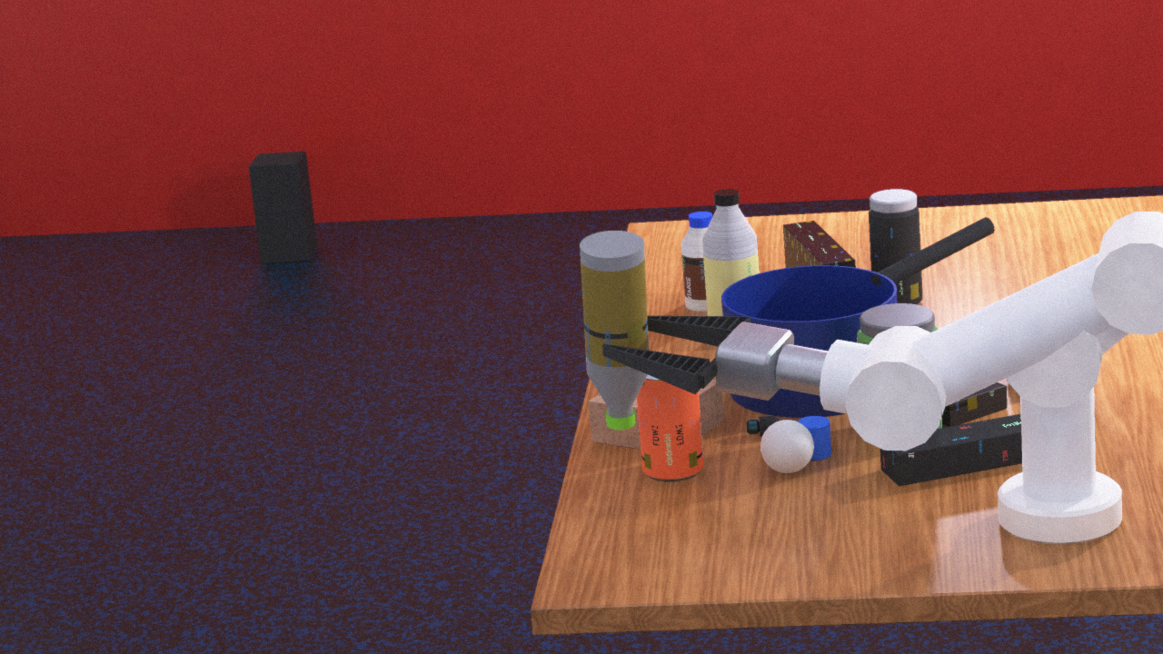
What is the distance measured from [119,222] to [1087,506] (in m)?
3.86

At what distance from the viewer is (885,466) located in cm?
273.9

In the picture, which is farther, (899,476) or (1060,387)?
(899,476)

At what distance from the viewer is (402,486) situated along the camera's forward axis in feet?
14.54

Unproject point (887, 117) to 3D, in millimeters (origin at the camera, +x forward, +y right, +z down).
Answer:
(5739, 675, -462)

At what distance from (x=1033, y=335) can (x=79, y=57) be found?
384.5 cm

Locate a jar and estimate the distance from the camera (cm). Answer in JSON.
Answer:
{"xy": [896, 237], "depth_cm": 319.7}

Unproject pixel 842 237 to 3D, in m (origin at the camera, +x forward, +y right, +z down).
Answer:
(3.534, 0.355, -0.122)

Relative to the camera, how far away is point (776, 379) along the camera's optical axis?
8.372 ft

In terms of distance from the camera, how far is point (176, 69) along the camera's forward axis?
19.359 feet

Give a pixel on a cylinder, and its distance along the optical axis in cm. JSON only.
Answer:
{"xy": [819, 435], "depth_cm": 278.4}

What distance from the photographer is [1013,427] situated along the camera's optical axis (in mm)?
2743

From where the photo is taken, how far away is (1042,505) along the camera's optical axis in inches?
100.29

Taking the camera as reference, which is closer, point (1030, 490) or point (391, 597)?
point (1030, 490)

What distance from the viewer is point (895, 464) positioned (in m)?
2.71

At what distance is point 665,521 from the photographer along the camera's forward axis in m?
2.67

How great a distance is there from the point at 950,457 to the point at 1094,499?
0.20 meters

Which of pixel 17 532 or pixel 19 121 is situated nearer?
pixel 17 532

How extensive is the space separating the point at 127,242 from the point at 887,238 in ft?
10.19
